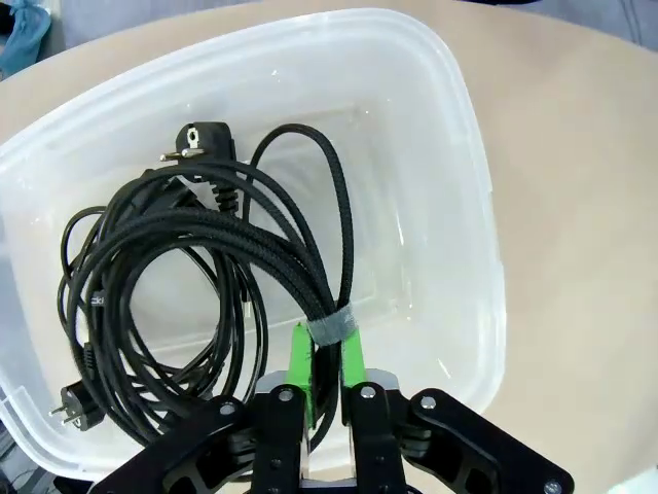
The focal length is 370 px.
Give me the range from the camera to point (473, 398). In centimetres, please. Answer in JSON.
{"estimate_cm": 17.8}

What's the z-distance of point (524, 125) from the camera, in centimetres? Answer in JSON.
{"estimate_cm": 24.8}

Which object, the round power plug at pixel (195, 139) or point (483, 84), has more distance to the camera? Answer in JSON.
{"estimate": "point (483, 84)"}

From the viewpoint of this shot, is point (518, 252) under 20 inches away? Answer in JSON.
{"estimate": true}

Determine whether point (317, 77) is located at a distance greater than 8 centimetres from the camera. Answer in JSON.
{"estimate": true}

